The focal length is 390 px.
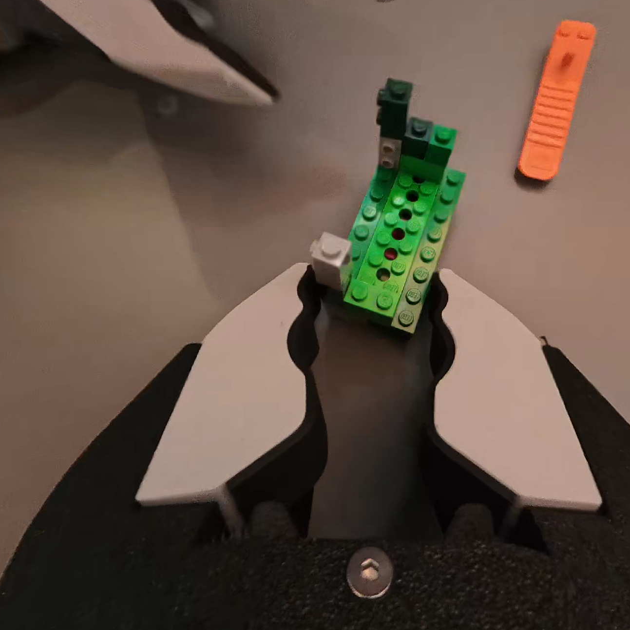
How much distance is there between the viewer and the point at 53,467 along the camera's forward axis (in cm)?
16.6

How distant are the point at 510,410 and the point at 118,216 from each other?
0.18 metres

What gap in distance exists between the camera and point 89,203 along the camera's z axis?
0.634 feet

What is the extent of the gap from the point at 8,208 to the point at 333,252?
178mm

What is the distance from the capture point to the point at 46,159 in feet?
0.67

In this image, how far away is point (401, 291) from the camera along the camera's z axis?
126 mm

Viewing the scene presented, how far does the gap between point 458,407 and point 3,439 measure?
0.18 meters

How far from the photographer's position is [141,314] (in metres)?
0.17

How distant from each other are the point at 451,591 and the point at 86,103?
247 mm

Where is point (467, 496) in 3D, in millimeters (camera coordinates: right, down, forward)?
(27, 31, 66)

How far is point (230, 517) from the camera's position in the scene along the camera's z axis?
6.7 cm

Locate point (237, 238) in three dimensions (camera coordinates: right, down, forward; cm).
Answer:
(-3.1, -3.2, 17.1)

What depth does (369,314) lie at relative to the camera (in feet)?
0.42

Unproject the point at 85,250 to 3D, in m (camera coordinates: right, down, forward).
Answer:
(-0.097, -0.029, 0.187)

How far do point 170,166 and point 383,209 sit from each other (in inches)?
4.19

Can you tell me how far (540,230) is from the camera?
0.460ft

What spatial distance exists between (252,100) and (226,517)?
0.416ft

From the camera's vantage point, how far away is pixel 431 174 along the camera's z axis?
132mm
